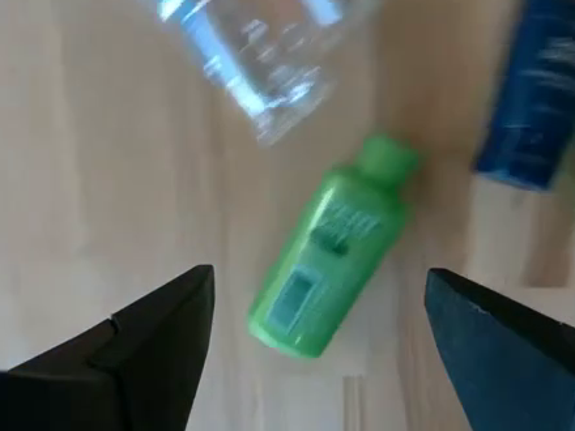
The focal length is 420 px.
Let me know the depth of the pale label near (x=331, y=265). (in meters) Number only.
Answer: 0.164
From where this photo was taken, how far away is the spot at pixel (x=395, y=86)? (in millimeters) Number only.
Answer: 173
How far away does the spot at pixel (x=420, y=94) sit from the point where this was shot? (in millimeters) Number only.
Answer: 173
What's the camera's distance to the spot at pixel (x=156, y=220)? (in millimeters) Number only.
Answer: 194
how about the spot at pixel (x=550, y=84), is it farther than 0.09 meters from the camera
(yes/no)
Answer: yes
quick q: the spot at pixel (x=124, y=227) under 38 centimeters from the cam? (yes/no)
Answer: yes
